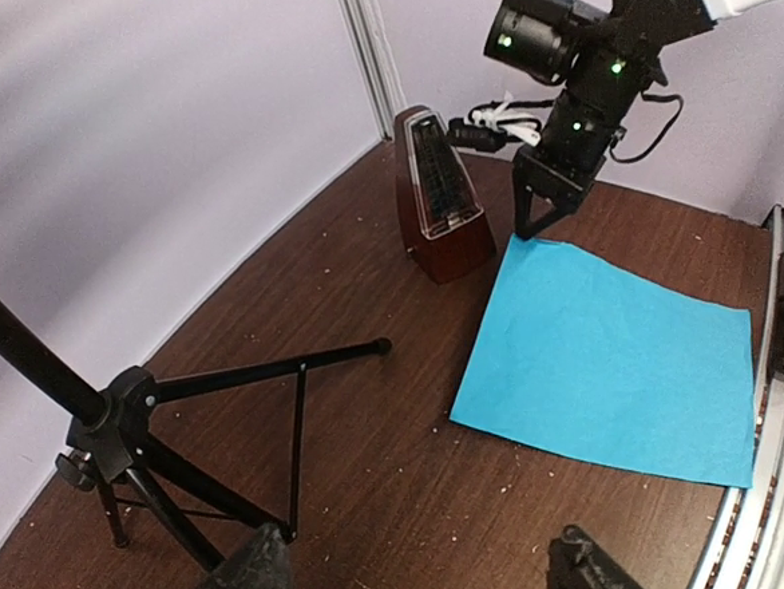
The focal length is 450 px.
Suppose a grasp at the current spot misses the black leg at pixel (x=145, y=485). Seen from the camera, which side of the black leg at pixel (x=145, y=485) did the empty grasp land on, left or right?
Right.
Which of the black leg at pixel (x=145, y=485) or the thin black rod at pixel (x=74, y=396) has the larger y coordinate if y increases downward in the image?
The black leg.
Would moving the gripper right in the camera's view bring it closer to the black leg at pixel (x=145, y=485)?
No.
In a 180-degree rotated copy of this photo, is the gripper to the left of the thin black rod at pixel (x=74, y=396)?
Yes.
